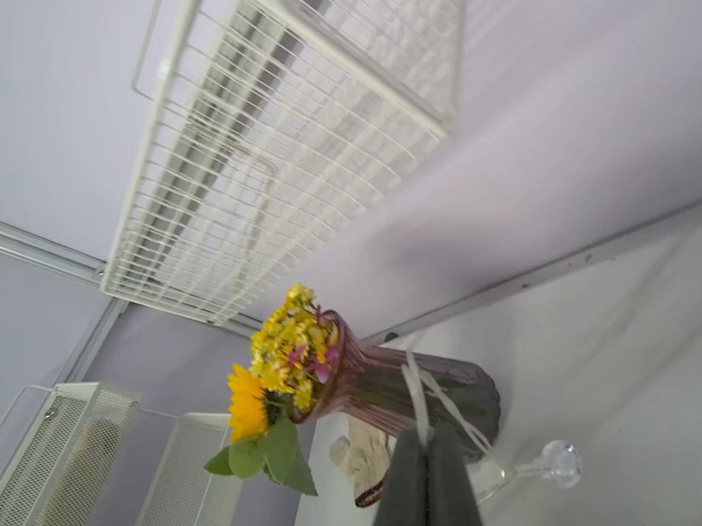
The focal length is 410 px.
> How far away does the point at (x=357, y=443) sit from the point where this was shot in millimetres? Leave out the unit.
662
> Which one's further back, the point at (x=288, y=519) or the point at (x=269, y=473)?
point at (x=288, y=519)
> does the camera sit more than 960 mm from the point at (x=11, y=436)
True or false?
False.
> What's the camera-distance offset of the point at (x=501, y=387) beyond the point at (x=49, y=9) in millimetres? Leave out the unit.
118
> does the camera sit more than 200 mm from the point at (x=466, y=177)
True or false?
True.
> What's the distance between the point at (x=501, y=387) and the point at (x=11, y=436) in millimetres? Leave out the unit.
658
